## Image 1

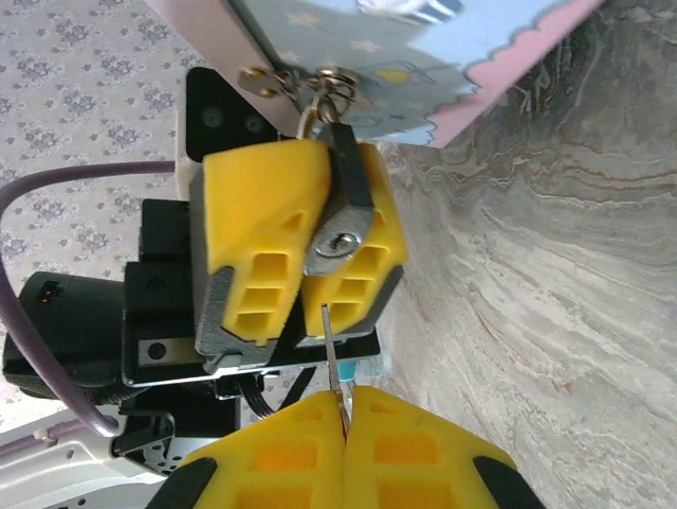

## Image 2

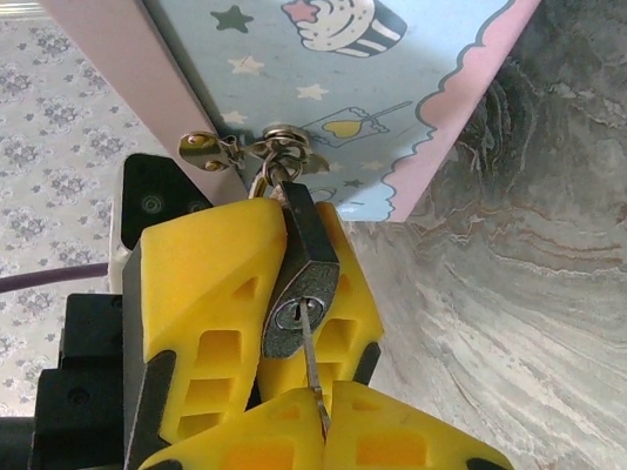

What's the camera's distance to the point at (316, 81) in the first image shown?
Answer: 11.1 cm
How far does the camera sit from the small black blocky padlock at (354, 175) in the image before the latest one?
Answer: 9.5 cm
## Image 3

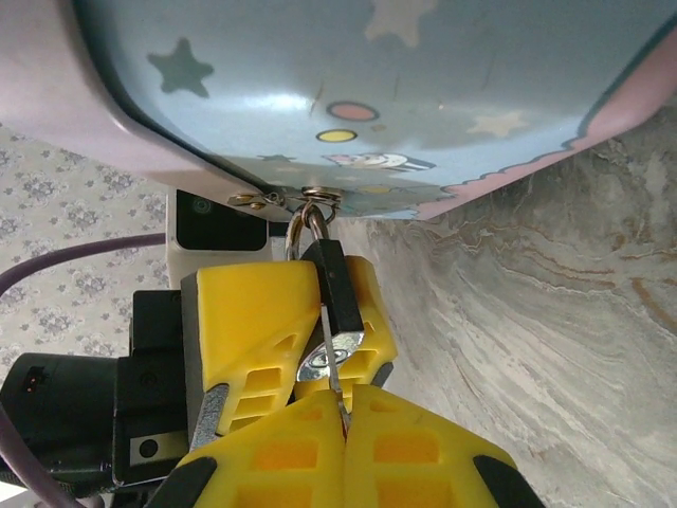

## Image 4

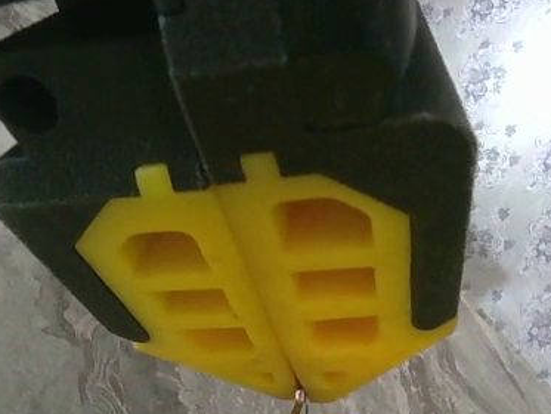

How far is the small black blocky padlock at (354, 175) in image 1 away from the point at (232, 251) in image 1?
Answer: 3.3 cm
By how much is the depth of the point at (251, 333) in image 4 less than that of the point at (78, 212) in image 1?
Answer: 60.0 cm
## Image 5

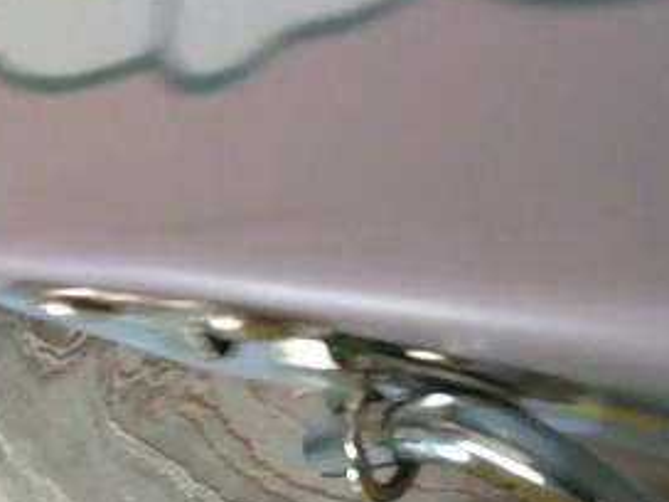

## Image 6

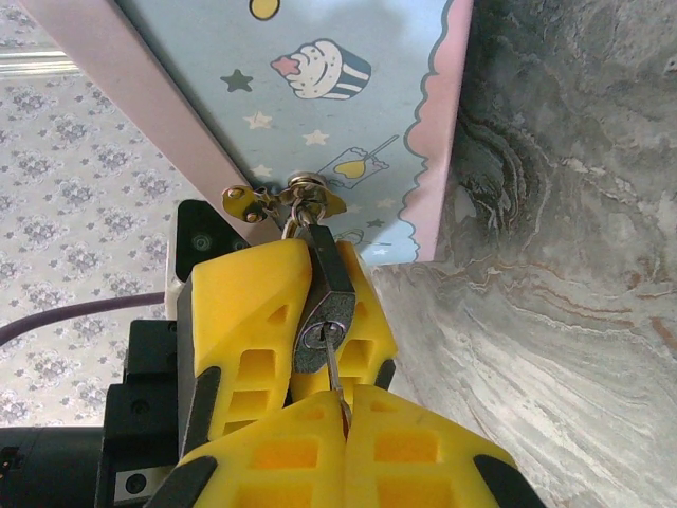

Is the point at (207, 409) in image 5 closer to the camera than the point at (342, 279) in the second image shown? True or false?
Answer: false
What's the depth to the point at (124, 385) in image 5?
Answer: 16.4 cm
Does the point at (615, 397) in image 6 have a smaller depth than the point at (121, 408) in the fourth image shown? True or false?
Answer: true
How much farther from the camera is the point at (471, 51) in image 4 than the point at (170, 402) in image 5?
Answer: 45.3 cm
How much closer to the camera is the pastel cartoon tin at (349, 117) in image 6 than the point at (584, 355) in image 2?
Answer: 3.1 cm
